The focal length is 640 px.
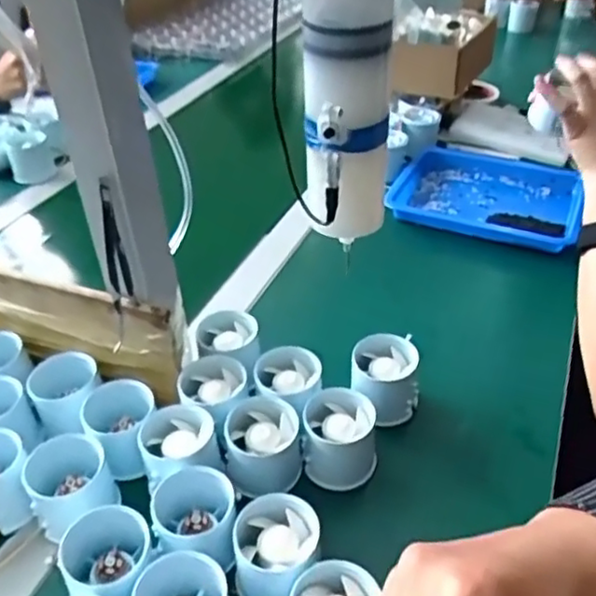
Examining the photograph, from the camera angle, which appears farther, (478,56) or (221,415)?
(478,56)

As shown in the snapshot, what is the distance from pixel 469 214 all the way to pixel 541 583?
581mm

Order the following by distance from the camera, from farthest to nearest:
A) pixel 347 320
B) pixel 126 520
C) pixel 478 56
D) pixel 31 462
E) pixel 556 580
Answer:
pixel 478 56
pixel 347 320
pixel 31 462
pixel 126 520
pixel 556 580

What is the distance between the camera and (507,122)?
927mm

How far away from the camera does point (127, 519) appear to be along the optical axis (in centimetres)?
40.8

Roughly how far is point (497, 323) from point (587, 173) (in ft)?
0.66

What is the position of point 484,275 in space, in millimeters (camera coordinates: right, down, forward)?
(206, -25, 700)

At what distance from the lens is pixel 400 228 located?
741 mm

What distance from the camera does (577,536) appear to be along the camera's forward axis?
26.6 cm

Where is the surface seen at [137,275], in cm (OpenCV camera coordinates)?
(-11.4, -1.6, 46.2)

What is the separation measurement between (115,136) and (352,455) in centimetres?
26.3

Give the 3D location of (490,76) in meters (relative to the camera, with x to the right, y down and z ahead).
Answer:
(0.470, -0.541, 1.538)

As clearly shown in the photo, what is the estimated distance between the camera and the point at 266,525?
41.0cm

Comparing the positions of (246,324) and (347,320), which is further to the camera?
(347,320)

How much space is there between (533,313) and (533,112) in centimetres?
22.3

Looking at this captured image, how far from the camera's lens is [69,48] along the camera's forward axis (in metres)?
0.37

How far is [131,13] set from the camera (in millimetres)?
1620

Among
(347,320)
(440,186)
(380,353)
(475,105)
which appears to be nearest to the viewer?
(380,353)

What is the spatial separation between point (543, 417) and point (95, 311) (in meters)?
0.51

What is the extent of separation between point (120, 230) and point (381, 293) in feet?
1.18

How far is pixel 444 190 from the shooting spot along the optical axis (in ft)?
2.66

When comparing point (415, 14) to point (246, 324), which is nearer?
point (246, 324)

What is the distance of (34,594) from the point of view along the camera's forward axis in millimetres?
414
